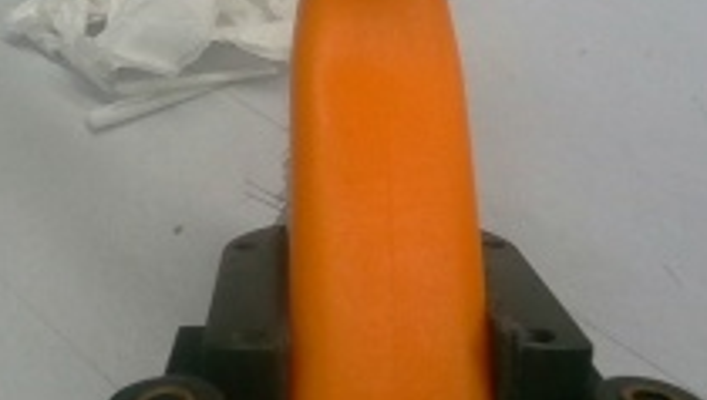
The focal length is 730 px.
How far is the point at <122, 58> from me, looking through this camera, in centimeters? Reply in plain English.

From the viewpoint of this photo, the point at <122, 58> is 22.4cm away.

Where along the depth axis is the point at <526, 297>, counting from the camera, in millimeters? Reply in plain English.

The z-distance from the camera to the point at <526, 297> is 88mm.

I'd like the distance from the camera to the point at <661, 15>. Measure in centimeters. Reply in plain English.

From the viewpoint of this photo, the point at <661, 15> is 25.6cm away.

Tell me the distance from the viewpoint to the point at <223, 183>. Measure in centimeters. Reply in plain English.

The point at <223, 183> is at a depth of 21.9cm.

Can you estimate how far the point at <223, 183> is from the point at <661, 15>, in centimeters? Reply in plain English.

The point at <223, 183> lies at a distance from the point at <661, 15> of about 15.6cm.

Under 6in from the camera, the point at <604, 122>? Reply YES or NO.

NO

